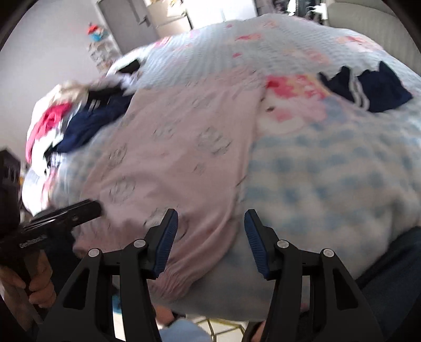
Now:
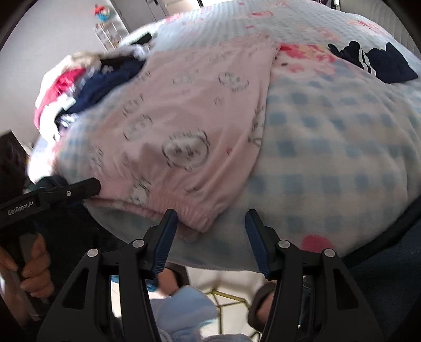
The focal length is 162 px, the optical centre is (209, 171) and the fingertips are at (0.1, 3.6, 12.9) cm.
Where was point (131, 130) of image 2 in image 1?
[113, 192]
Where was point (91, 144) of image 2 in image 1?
[80, 195]
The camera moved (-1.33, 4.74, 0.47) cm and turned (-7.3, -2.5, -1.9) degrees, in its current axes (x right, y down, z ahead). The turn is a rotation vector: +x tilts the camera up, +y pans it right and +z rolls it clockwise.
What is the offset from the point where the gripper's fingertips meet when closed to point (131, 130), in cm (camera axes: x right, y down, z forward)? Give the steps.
In image 1: (113, 192)
Lens distortion: too large to triangulate
Estimated depth ≈ 17.4 cm
Right of the camera ≈ -9.3 cm
Down from the camera ≈ -4.8 cm
Offset = (right, down, depth) − fingertips = (-9.3, -4.8, 17.4) − (0.1, 3.6, 12.9) = (-9.4, -8.4, 4.5) cm
If I closed now, would that point be between the fingertips? no
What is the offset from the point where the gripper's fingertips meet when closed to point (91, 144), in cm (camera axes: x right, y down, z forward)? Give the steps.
In image 1: (80, 195)
Lens distortion: too large to triangulate
Estimated depth ≈ 20.4 cm
Right of the camera ≈ -18.6 cm
Down from the camera ≈ -4.3 cm
Offset = (right, down, depth) − fingertips = (-18.6, -4.3, 20.4) − (0.1, 3.6, 12.9) = (-18.7, -7.9, 7.5) cm
If I closed now, would that point be between the fingertips? no
